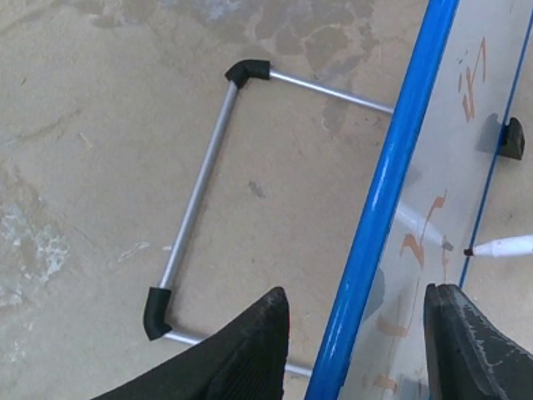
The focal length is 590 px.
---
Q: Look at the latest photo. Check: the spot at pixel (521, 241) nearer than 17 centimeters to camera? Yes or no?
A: no
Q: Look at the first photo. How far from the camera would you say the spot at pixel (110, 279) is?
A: around 32 centimeters
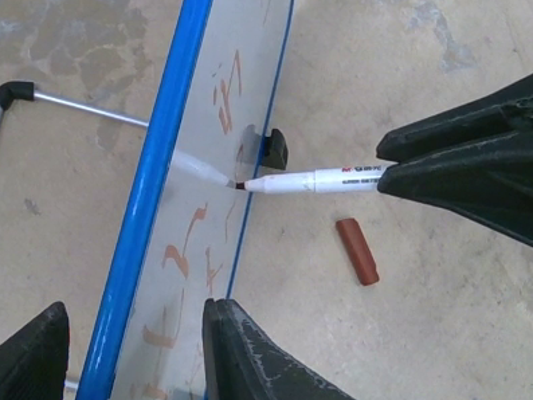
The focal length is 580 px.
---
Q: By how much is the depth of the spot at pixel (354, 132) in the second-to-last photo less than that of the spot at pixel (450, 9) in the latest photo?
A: 10 centimeters
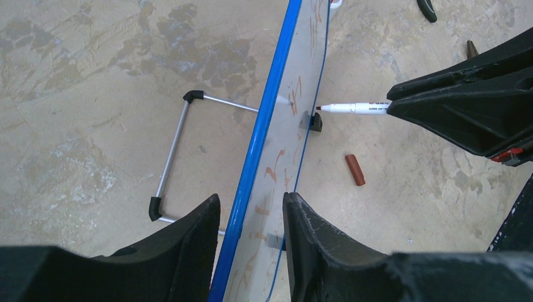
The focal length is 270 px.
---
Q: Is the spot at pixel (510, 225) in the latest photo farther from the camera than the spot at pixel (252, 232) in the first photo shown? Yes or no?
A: yes
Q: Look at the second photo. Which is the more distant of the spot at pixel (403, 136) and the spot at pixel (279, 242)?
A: the spot at pixel (279, 242)
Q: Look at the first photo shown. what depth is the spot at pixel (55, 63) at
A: around 34 centimeters
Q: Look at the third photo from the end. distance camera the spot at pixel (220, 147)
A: around 33 centimeters
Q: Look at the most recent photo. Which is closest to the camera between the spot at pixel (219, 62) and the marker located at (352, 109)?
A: the marker located at (352, 109)
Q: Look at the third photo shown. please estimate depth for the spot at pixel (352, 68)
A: around 38 centimeters
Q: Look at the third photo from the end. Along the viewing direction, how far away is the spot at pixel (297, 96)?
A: around 34 centimeters
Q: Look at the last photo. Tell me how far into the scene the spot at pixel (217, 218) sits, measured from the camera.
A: around 13 centimeters
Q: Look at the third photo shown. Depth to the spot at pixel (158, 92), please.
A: around 32 centimeters
